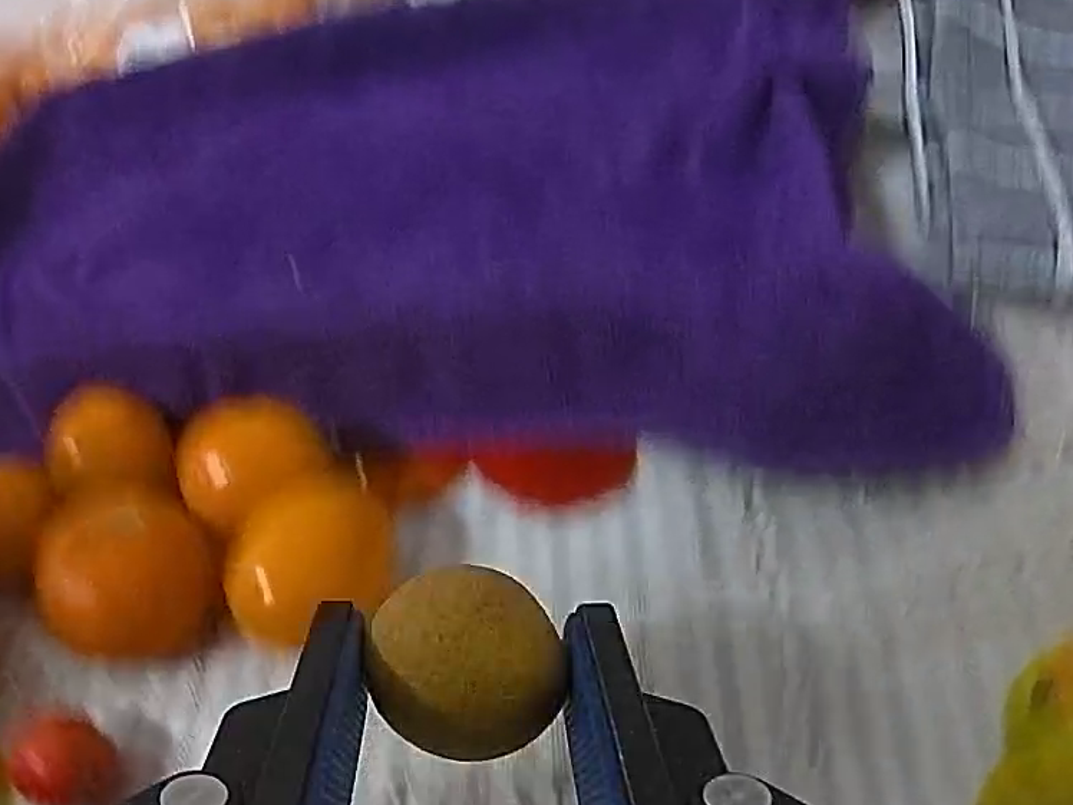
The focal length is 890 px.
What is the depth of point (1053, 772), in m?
0.122
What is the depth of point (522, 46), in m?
0.332
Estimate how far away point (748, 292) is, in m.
0.172
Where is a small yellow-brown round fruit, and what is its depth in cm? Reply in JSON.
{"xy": [466, 680], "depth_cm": 10.0}
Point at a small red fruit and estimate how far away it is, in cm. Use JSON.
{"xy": [62, 754], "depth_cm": 15.4}
